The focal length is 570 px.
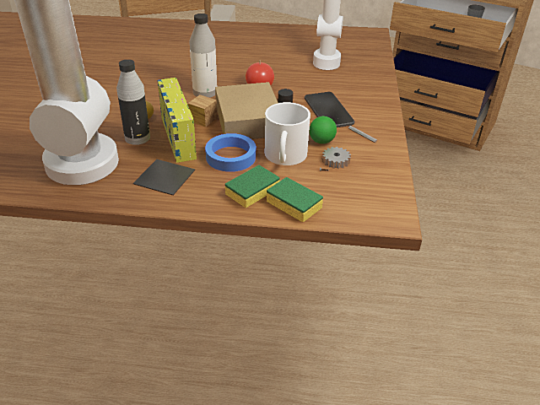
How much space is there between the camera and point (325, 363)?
189.4cm

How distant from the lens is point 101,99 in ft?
3.471

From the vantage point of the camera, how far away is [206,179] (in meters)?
1.092

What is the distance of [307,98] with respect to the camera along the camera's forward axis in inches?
52.25

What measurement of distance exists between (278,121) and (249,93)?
0.138m

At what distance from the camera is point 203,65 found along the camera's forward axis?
1.285 metres

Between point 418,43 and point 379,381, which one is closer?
point 379,381

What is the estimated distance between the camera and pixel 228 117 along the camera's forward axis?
46.25 inches

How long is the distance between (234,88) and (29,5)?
0.498 meters

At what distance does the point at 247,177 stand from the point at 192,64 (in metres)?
0.384

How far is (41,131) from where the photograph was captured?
3.307ft

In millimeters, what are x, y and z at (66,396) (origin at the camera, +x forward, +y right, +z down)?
(1768, -641, 609)

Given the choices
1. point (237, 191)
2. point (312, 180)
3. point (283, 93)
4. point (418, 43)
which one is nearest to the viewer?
point (237, 191)

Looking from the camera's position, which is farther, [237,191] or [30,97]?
[30,97]

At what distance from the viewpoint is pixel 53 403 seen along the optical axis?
174.7 centimetres

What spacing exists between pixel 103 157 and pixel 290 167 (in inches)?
14.29

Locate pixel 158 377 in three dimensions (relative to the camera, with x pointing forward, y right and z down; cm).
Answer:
(183.1, -36.1, 56.6)

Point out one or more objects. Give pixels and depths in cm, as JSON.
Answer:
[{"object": "block", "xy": [203, 110], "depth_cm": 121.3}, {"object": "gear", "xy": [336, 158], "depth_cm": 112.8}, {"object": "sponge", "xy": [251, 186], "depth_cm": 103.6}, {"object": "ball", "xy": [322, 130], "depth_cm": 115.5}]
